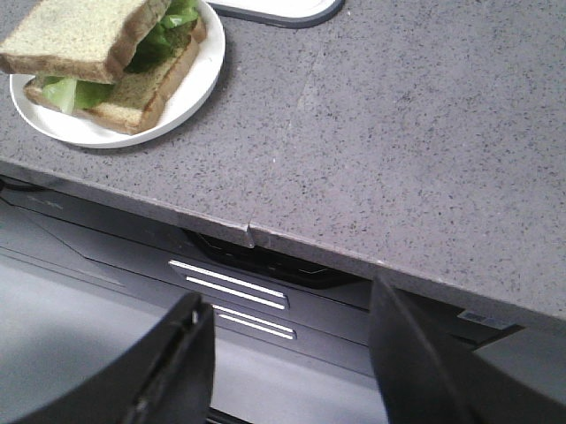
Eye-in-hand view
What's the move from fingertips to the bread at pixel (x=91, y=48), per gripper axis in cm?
13.7 to the left, 6.4 up, 22.6 forward

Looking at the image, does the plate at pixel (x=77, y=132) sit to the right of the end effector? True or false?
False

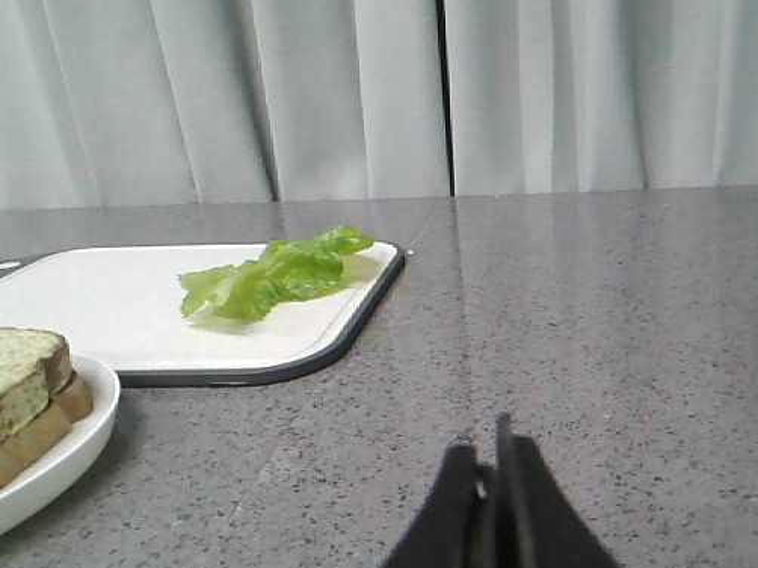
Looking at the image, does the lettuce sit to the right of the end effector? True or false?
False

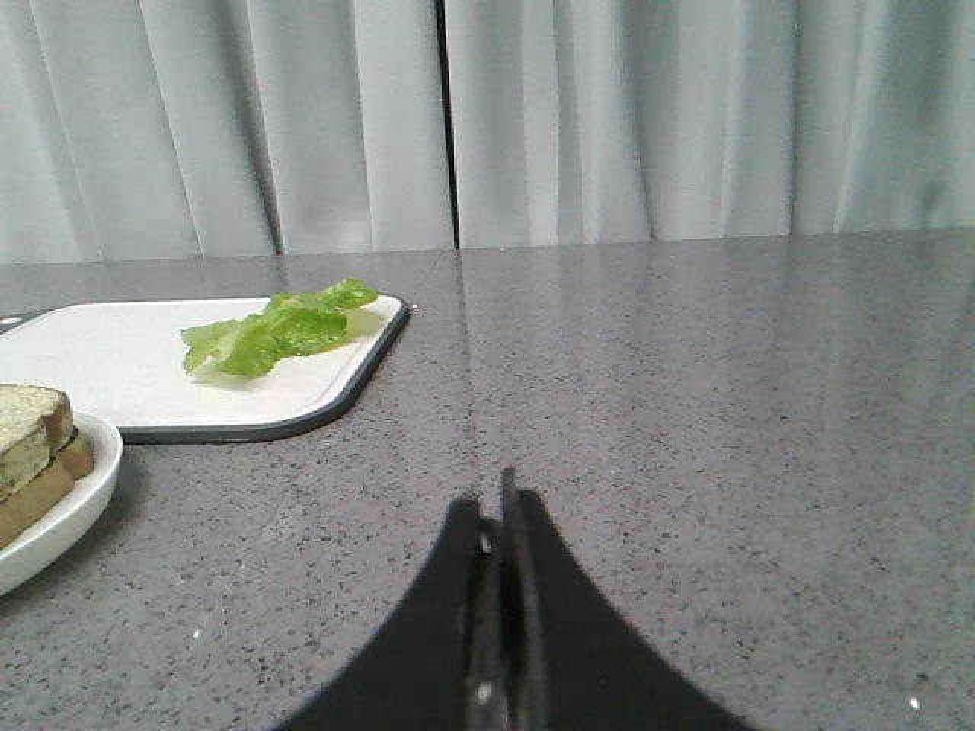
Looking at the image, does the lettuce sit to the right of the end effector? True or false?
False

